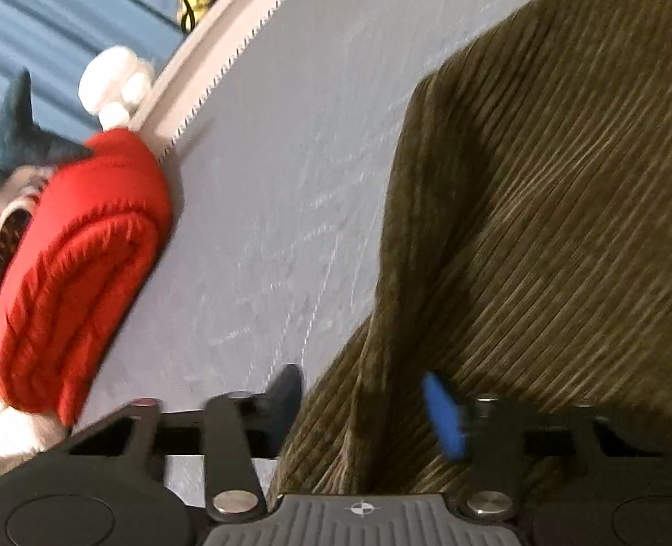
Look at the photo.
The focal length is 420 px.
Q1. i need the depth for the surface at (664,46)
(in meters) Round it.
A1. 0.13 m

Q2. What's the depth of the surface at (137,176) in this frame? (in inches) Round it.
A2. 30 in

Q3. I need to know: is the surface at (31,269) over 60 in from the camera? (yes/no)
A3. no

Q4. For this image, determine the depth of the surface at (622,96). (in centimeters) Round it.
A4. 15 cm

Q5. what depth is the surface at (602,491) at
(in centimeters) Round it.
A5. 5 cm

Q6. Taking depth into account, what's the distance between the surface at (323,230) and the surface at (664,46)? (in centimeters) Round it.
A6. 26 cm

